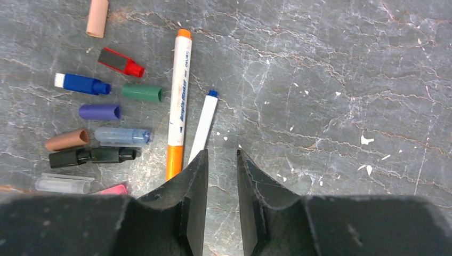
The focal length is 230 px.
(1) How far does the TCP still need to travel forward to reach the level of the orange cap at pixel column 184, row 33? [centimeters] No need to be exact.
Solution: Roughly 9 cm.
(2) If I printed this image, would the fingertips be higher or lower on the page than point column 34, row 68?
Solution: In the image, the fingertips appear lower than point column 34, row 68.
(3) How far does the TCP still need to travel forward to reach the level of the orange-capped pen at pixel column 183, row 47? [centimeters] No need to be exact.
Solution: Roughly 8 cm.
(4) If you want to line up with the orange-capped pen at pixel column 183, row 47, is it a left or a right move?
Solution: Left for the orange-capped pen at pixel column 183, row 47.
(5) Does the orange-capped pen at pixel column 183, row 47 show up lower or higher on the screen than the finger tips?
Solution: In the image, the orange-capped pen at pixel column 183, row 47 appears higher than the finger tips.
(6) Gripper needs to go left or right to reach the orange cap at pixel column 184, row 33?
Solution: Left, no doubt.
